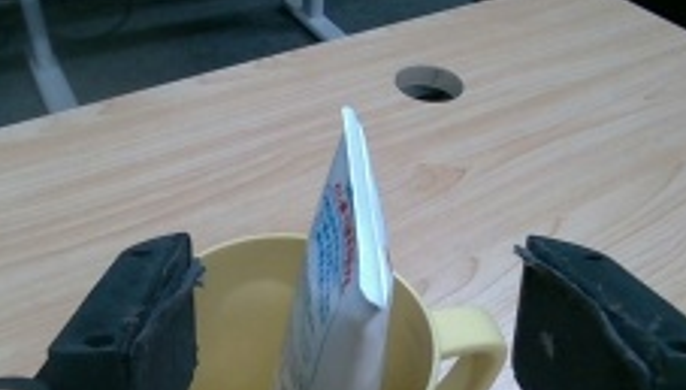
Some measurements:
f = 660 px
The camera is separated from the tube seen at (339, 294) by 0.139 meters.
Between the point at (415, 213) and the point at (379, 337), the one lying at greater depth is the point at (415, 213).
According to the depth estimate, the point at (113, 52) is 1.744 meters from the camera.
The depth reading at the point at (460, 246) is 0.362 meters.
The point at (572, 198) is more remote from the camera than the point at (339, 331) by 0.265 meters.
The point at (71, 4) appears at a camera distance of 1.920 meters.
